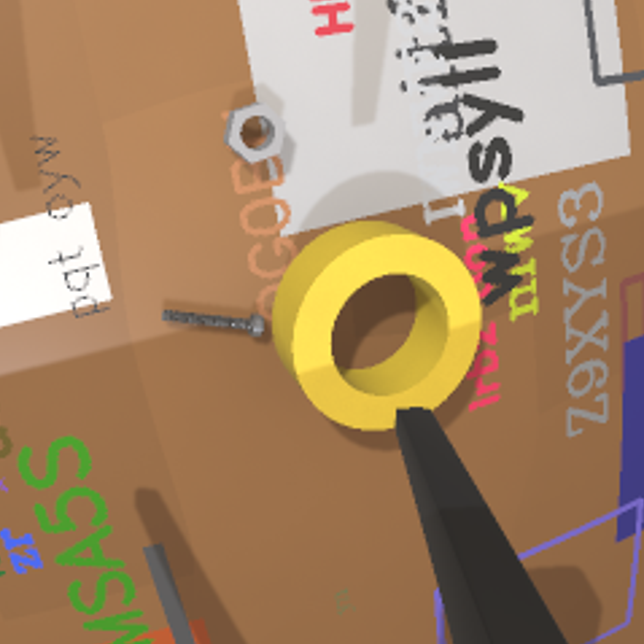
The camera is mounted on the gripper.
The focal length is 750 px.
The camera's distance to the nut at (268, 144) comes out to 176 millimeters.
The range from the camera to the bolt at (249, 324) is 189 millimeters.
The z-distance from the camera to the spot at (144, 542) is 203 millimeters.
